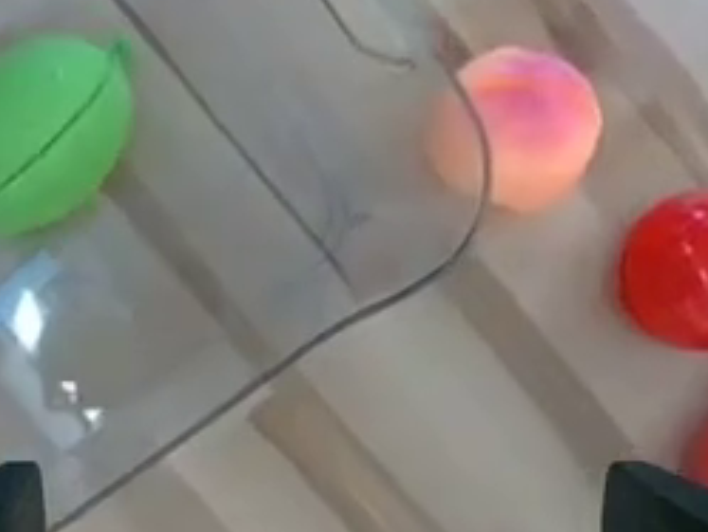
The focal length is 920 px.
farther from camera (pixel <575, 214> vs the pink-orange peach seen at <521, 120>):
pixel <575, 214>
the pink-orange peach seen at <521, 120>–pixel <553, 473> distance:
12.9 centimeters
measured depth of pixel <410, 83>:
33.8 centimeters
